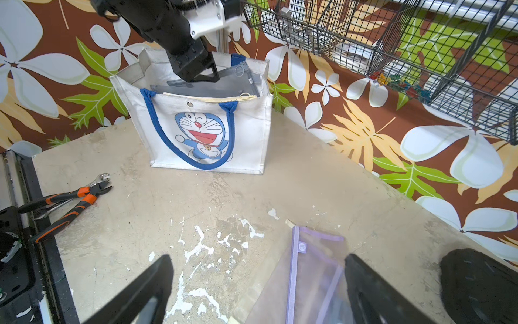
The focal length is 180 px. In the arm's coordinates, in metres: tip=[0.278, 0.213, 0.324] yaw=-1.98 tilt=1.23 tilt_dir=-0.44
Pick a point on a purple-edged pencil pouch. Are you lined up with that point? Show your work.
Purple-edged pencil pouch: pixel (313, 274)
Spot straight below the gripper: (242, 323)
Error right in the picture ≈ 0.141 m
Error up in the picture ≈ 0.073 m
Picture right, in the arm's axes = (cos(yaw), sin(yaw)) = (cos(-1.98), sin(-1.98)) = (-0.398, -0.917)
Picture up, in the arm's axes = (-sin(yaw), cos(yaw)) = (0.917, -0.398)
Move = error right * picture right + error up * picture up = 0.141 * (-0.398, -0.917) + 0.073 * (0.917, -0.398) = (0.011, -0.158) m
Goal = tip + move = (0.278, 0.213) + (0.011, -0.158) = (0.289, 0.055) m
Length of the move = sqrt(0.011^2 + (-0.158)^2) = 0.158 m
Lined up (within 0.02 m)? 0.158 >= 0.02, so no
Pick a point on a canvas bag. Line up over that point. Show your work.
Canvas bag: pixel (246, 134)
Spot straight below the gripper: (242, 323)
Error right in the picture ≈ -0.016 m, after correcting for the viewing angle (in raw pixels, the point is right of the landing spot)
Error up in the picture ≈ 0.307 m
Picture right, in the arm's axes = (cos(yaw), sin(yaw)) = (cos(-1.98), sin(-1.98)) = (-0.398, -0.917)
Picture up, in the arm's axes = (-sin(yaw), cos(yaw)) = (0.917, -0.398)
Move = error right * picture right + error up * picture up = -0.016 * (-0.398, -0.917) + 0.307 * (0.917, -0.398) = (0.288, -0.108) m
Goal = tip + move = (0.278, 0.213) + (0.288, -0.108) = (0.566, 0.105) m
Length of the move = sqrt(0.288^2 + (-0.108)^2) = 0.308 m
Lined up before moving (within 0.02 m)? 0.308 >= 0.02, so no
